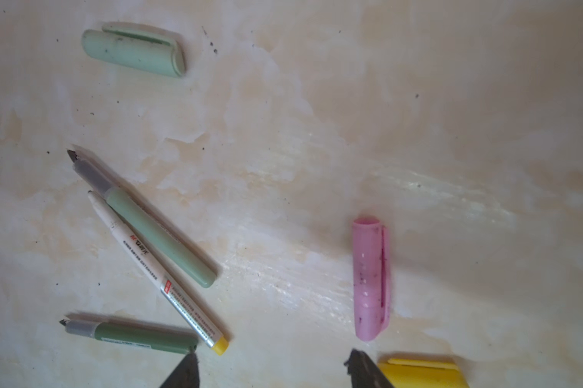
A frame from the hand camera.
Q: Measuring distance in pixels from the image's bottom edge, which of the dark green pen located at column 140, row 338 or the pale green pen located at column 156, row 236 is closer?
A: the dark green pen
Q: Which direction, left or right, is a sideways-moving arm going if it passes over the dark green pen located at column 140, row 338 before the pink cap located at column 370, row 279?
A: right
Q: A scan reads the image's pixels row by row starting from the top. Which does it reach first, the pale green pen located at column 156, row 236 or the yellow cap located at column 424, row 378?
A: the pale green pen
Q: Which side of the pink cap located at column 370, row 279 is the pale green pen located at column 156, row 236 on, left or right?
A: left
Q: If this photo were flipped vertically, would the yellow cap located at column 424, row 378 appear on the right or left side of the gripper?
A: right
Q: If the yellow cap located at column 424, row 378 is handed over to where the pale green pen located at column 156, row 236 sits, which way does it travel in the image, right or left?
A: left
